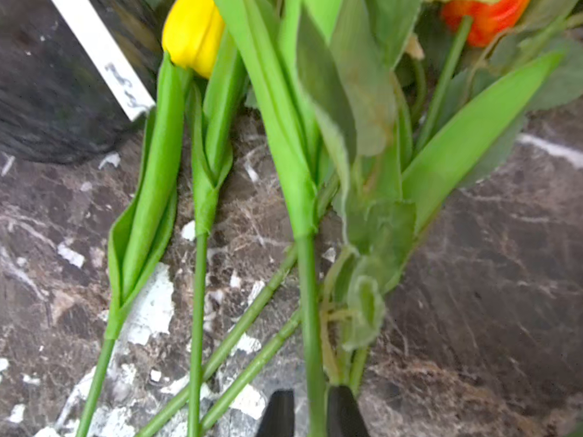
vertical aim offset for the orange tulip at (503, 7), gripper frame (centimetres; use signs: + is up): 8.8
forward fingertip travel left to the orange tulip at (503, 7) (centimetres): 10.1
the orange tulip at (503, 7) side-to-side offset relative to the gripper (centimetres; count right as positive): 7.9
